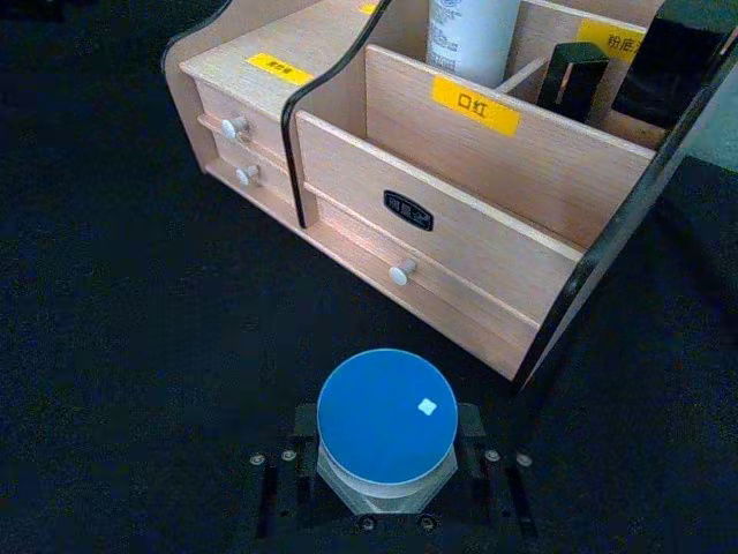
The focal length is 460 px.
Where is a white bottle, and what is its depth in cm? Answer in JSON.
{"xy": [469, 34], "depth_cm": 22.4}
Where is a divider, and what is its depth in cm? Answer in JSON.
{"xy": [559, 173], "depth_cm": 21.7}
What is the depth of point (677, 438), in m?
0.21
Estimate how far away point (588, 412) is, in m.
0.22
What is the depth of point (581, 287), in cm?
17.1
